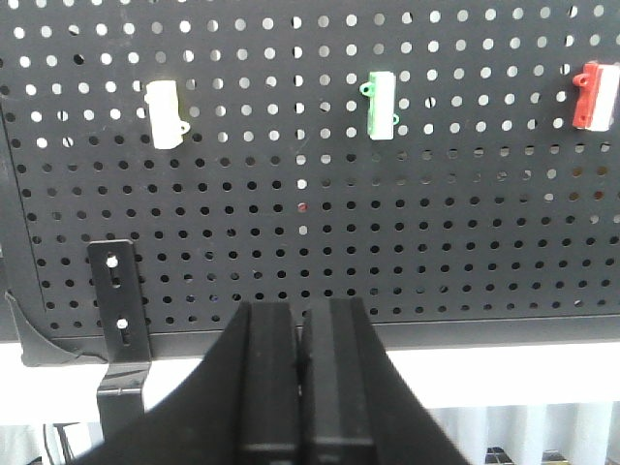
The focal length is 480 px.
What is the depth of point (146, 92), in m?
0.291
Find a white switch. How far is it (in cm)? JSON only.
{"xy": [166, 114], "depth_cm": 27.7}
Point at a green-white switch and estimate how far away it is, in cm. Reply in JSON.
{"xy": [383, 105], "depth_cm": 27.9}
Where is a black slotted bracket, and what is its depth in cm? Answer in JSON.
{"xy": [118, 300], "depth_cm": 33.2}
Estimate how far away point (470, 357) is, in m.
0.348
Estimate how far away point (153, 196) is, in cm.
31.1
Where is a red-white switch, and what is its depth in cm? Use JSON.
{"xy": [595, 95], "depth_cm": 28.0}
